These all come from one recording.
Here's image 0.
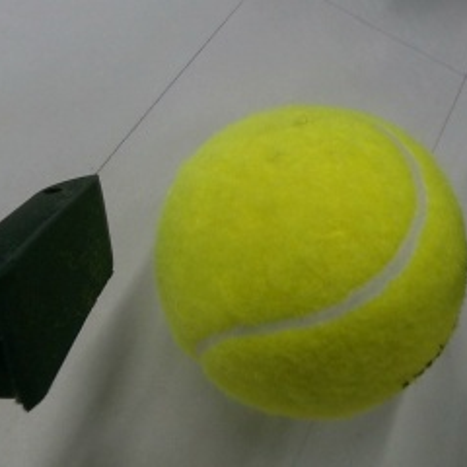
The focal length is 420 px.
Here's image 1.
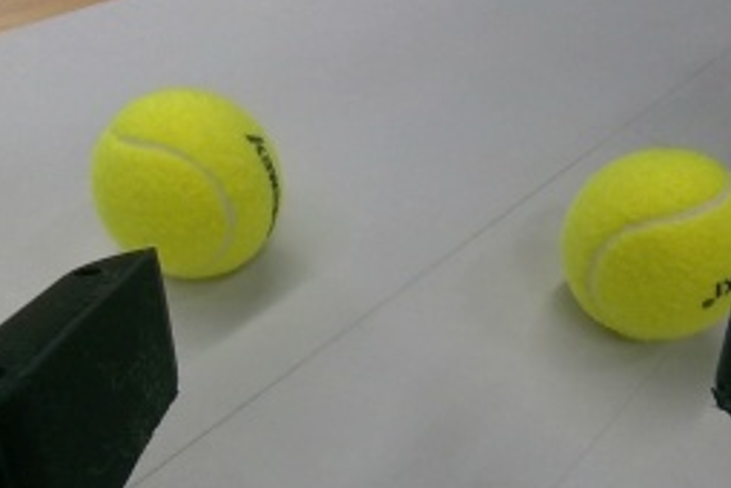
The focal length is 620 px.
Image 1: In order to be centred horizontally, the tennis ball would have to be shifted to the right.
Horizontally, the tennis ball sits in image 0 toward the right.
